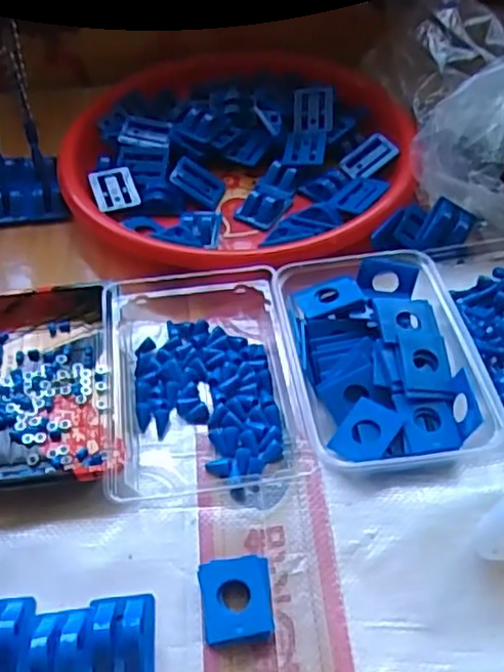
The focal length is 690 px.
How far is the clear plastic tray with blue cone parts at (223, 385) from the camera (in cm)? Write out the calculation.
Endpoints: (209, 273), (209, 492)
True size: about 14.3 cm
Size in pixels = 492 - 273 = 219 px
Distance from the camera = focal length * true size / size in pixels = 690 * 14.3 / 219 = 45.1 cm
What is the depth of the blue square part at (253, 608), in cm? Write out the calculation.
Endpoints: (231, 558), (240, 643)
True size: about 4.5 cm
Size in pixels = sqrt((240 - 231)^2 + (643 - 558)^2) = 85 px
Distance from the camera = focal length * true size / size in pixels = 690 * 4.5 / 85 = 36.5 cm
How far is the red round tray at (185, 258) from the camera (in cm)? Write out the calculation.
Endpoints: (57, 175), (417, 154)
True size: about 31.0 cm
Size in pixels = sqrt((417 - 57)^2 + (175 - 154)^2) = 361 px
Distance from the camera = focal length * true size / size in pixels = 690 * 31.0 / 361 = 59.3 cm
